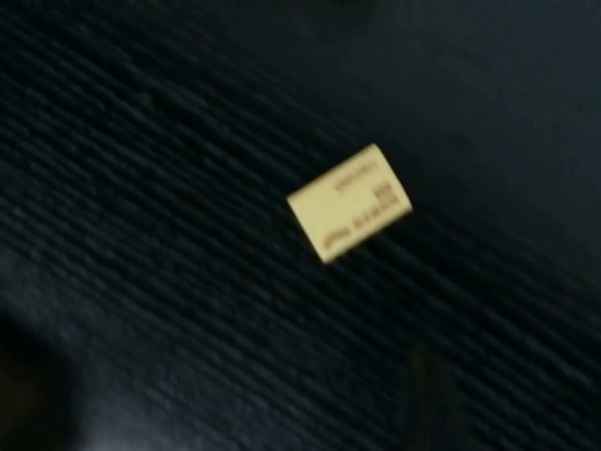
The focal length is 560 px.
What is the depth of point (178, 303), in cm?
18.2
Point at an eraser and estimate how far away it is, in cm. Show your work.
Pixel: (349, 201)
Opposite edges: (304, 232), (394, 175)
Size in pixels = √((394 - 304)² + (232 - 175)²) = 107 px
Actual size ≈ 3.5 cm
Distance from the camera = focal length × actual size / size in pixels = 560 × 3.5 / 107 = 18.3 cm
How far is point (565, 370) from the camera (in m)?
0.187
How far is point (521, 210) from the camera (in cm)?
18.7
